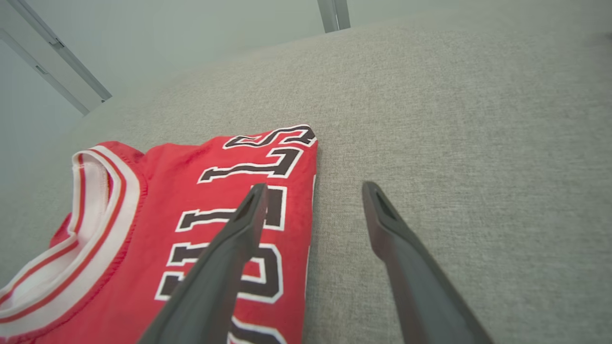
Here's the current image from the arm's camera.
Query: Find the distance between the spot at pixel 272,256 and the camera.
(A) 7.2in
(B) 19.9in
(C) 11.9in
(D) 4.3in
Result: D
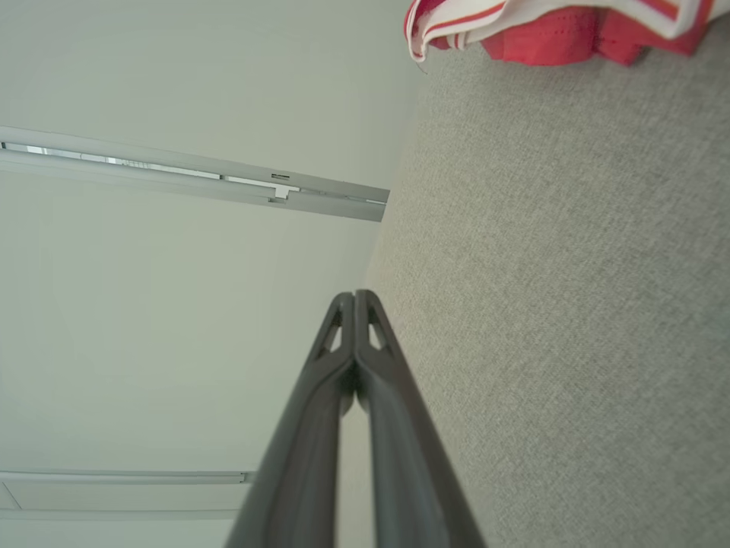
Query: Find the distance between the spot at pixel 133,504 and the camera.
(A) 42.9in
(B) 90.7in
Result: A
